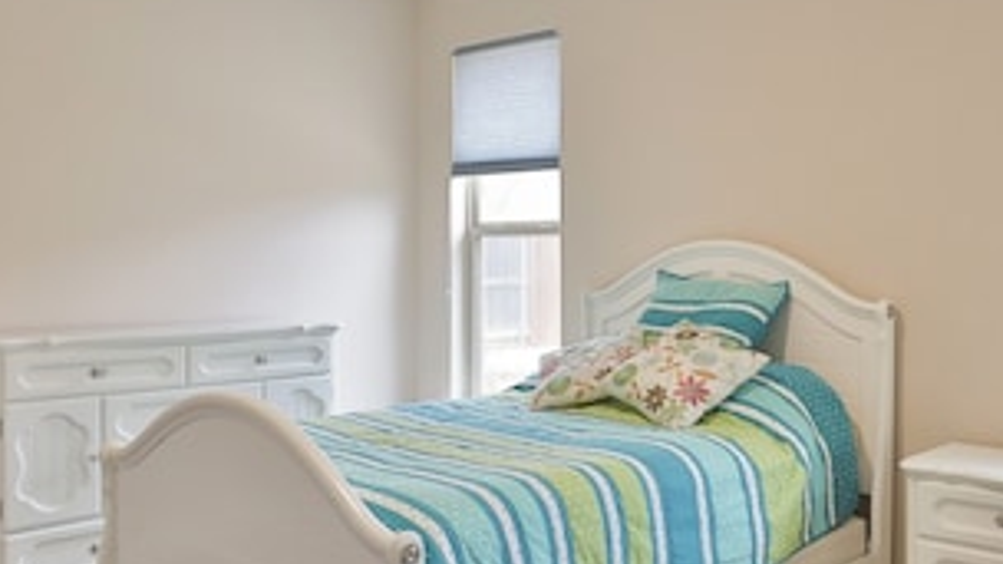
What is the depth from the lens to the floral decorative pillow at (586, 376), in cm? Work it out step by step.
Opposite edges: (532, 407), (641, 335)
True span parallel to the image plane ~ 41.5 cm
Apparent span = sqrt((641 - 532)**2 + (407 - 335)**2) = 131 px
Focal length ~ 1020 px
Depth = focal length * true span / apparent span = 1020 * 41.5 / 131 = 323.1 cm
